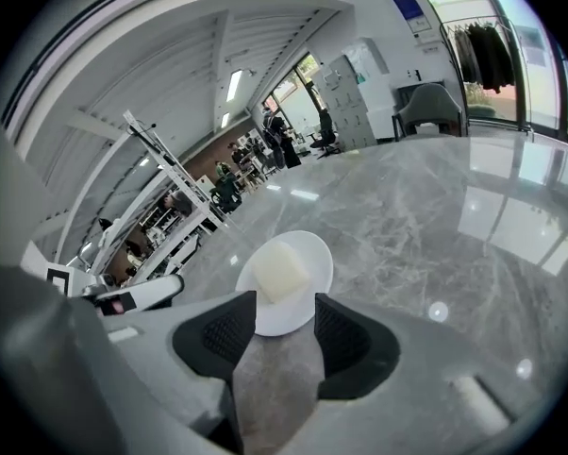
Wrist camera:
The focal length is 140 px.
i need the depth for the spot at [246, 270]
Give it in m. Around 0.230 m.
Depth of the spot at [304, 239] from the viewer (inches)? Around 8.3 in.
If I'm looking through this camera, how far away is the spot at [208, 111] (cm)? Around 306.5 cm.
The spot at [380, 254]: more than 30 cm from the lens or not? No.
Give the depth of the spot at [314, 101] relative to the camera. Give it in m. Around 2.976 m.
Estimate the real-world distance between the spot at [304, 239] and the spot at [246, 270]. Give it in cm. Around 10.9 cm.
